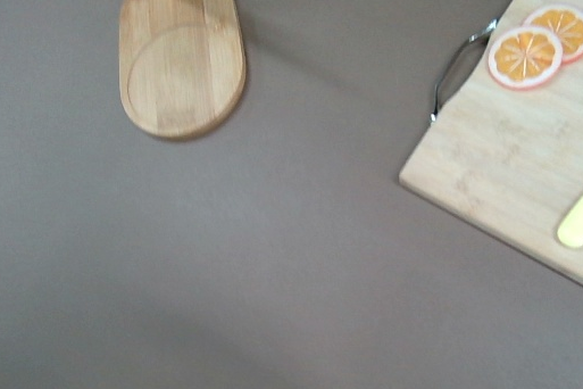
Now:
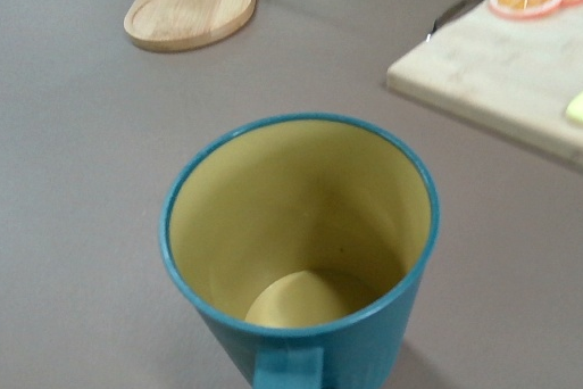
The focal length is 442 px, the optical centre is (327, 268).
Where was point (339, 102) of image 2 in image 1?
[359, 207]
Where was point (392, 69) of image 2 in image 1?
[403, 175]
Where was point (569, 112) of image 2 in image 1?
[559, 236]
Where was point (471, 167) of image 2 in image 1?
[479, 282]
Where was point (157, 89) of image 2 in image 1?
[188, 196]
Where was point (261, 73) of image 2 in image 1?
[279, 168]
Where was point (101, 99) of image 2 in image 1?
[141, 213]
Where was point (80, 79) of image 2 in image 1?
[109, 185]
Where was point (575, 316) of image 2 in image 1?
out of view
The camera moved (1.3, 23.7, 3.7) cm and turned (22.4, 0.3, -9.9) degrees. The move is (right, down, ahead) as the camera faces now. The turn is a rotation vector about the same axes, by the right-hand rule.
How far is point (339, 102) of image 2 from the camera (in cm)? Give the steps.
Match in image 1: (359, 207)
Lens distortion: small
With the camera's turn undone = (359, 207) rotated by (-22.4, -0.3, 9.9) degrees = (352, 388)
Disparity in y = 388 - 102 = 286 px
Pixels from centre = 388 - 268 = 120 px
Depth = (focal length * move down - pixels from centre * move ahead) / disparity = (442 * 23.7 - 120 * 3.7) / 286 = (10475.4 - 444) / 286 = 10031.4 / 286 = 35.1 cm
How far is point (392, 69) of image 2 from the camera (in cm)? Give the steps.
Match in image 1: (403, 175)
Lens distortion: small
With the camera's turn undone = (403, 175) rotated by (-22.4, -0.3, 9.9) degrees = (400, 364)
Disparity in y = 364 - 69 = 295 px
Pixels from centre = 364 - 268 = 96 px
Depth = (focal length * move down - pixels from centre * move ahead) / disparity = (442 * 23.7 - 96 * 3.7) / 295 = (10475.4 - 355.2) / 295 = 10120.2 / 295 = 34.3 cm
